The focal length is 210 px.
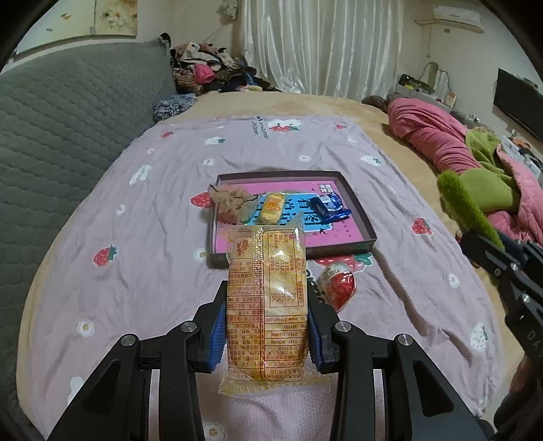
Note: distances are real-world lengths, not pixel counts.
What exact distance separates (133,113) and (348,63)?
2581 mm

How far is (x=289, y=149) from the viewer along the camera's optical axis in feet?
2.010

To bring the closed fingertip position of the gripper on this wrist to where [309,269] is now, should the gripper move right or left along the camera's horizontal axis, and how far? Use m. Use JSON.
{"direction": "right", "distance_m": 0.070}

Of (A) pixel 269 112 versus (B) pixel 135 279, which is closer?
(B) pixel 135 279

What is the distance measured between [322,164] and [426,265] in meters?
0.382

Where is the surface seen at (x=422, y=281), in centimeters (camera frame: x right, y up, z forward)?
(29.2, -9.3, 31.1)

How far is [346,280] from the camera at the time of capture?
27.4 centimetres

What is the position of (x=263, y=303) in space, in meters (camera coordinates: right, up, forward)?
(-0.002, -0.033, 0.094)

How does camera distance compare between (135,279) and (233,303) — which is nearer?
(233,303)

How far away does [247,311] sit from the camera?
9.3 cm

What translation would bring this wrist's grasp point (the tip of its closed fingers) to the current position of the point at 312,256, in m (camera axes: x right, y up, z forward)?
(0.077, -0.008, 0.231)

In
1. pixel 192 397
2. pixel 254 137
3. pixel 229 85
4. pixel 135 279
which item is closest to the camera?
pixel 192 397

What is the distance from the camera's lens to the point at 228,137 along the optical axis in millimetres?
673

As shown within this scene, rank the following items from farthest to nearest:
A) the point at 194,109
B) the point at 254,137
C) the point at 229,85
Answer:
the point at 229,85, the point at 194,109, the point at 254,137

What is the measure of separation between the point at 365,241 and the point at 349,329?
31.5 centimetres

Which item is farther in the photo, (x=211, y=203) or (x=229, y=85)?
(x=229, y=85)

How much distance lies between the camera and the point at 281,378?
0.270 ft

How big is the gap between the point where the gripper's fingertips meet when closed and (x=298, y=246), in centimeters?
3.9

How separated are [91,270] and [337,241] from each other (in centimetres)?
49.5

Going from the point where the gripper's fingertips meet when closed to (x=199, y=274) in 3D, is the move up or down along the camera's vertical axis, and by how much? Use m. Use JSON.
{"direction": "down", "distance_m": 0.035}

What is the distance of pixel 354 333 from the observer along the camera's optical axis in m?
0.072

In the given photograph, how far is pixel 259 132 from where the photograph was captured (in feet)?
2.343

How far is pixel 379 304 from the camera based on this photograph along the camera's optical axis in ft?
0.948

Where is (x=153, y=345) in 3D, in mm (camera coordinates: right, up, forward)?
(-47, -46, 68)

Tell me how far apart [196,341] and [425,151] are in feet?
3.375

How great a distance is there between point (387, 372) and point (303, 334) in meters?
0.044

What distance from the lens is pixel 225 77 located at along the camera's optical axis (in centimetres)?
141.6
